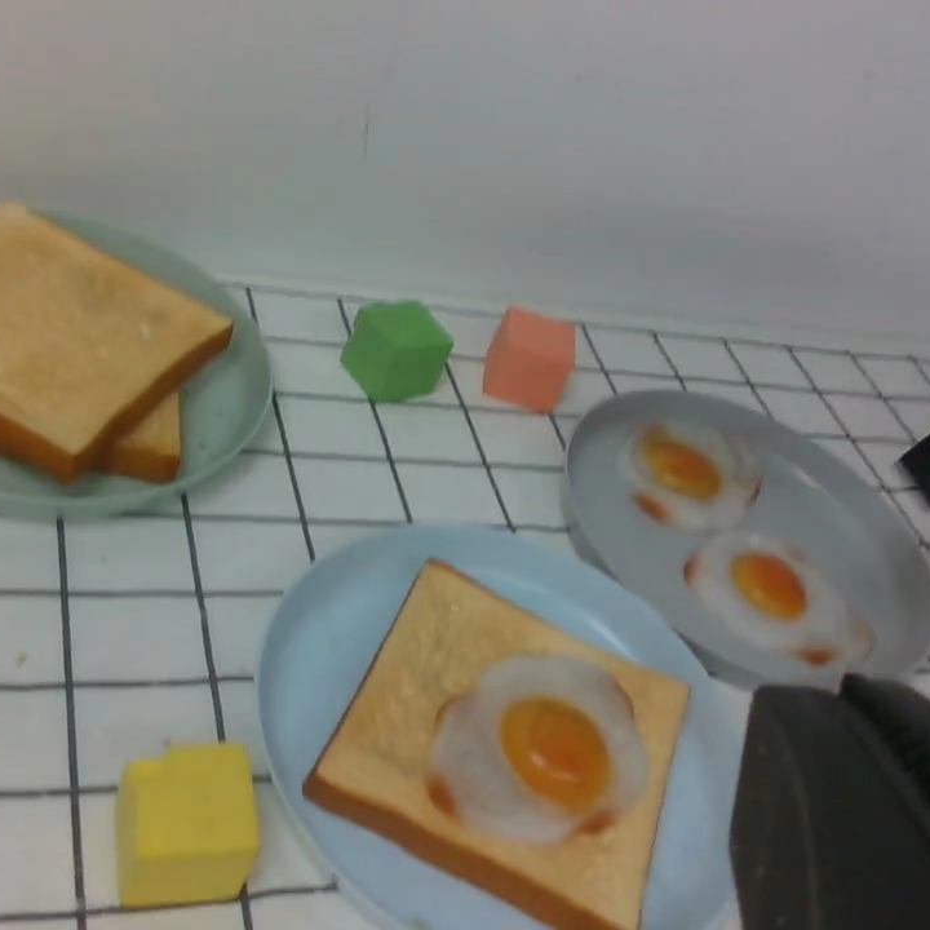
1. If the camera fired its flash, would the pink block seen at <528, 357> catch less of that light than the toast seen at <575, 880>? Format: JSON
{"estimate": "yes"}
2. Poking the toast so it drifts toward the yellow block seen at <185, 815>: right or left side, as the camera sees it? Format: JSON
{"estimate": "right"}
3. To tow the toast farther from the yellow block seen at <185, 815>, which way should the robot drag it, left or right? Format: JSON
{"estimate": "right"}
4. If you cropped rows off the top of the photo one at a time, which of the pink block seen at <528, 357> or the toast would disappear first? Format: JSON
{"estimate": "the pink block"}
